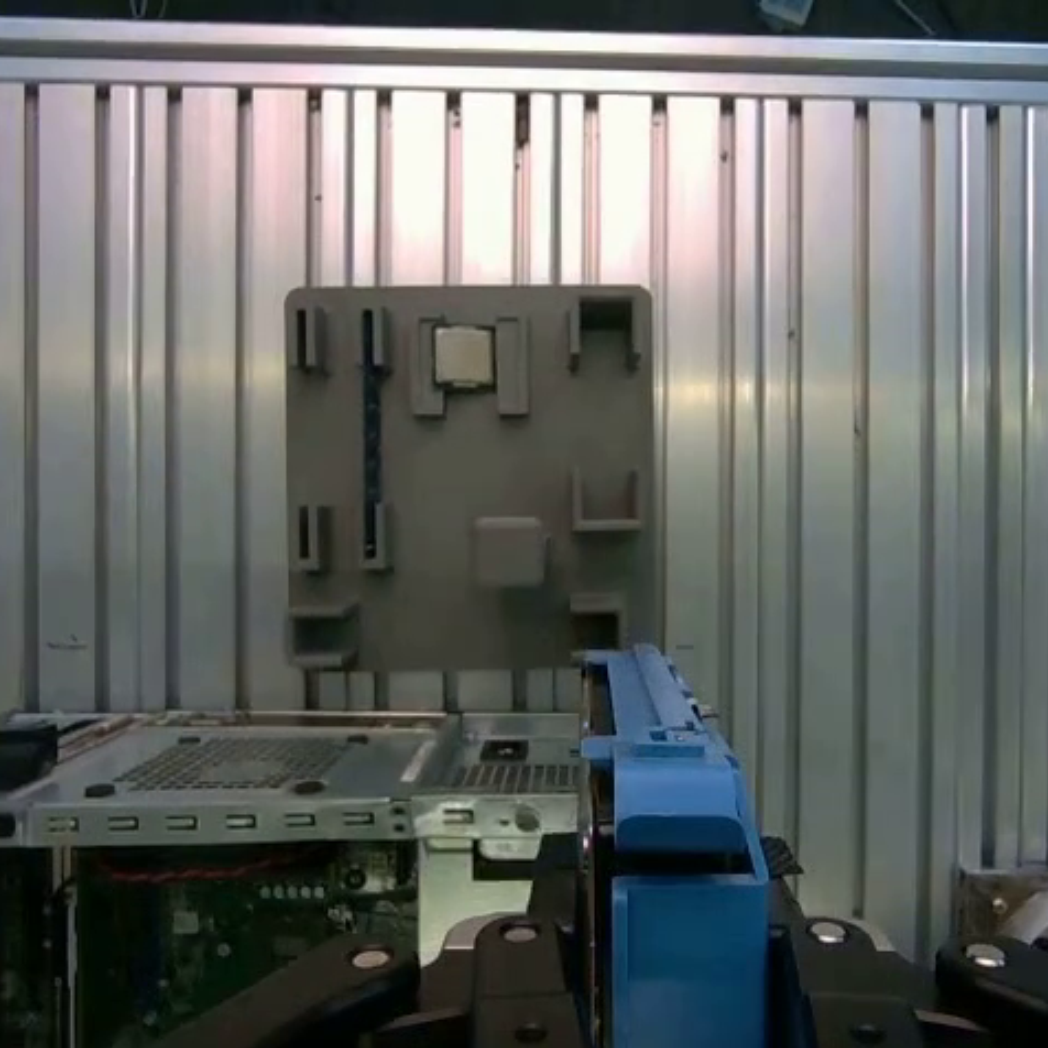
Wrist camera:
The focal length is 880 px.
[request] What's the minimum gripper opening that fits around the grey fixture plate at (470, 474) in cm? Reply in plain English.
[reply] It's about 20.5 centimetres across.
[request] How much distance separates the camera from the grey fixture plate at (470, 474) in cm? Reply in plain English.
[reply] 49.4 centimetres from the camera.
